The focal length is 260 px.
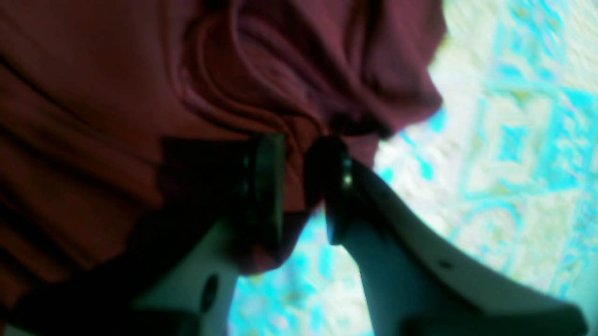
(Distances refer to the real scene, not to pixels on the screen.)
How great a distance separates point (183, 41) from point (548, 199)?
0.928ft

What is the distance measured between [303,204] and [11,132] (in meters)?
0.11

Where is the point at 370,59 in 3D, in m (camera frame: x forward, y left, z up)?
(0.118, -0.033, 0.051)

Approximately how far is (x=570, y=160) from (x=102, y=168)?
0.32 meters

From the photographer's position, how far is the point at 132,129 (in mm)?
98

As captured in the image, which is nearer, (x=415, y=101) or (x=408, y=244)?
(x=408, y=244)

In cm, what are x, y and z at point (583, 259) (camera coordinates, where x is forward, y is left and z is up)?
(25.7, -29.2, -9.3)

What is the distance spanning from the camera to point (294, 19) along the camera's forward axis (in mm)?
105

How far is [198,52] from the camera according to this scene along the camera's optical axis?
9.8cm

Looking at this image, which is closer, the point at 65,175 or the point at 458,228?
the point at 65,175

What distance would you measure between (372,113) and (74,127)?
0.12m

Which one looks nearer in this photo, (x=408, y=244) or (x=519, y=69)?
(x=408, y=244)

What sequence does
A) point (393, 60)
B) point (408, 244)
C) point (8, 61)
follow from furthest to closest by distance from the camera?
point (393, 60), point (8, 61), point (408, 244)

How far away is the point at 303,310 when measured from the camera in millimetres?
148

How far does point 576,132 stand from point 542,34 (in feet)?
0.31

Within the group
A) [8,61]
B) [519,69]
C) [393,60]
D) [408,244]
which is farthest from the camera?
[519,69]

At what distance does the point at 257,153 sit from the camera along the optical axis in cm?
9.0

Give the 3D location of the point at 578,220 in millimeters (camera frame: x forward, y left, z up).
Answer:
(234, -260, -48)

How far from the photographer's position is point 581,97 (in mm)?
196

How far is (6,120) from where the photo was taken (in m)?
0.09

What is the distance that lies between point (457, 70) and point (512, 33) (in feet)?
0.16

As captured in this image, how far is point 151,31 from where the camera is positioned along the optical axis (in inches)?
3.90

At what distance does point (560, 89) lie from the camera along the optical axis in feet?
0.61
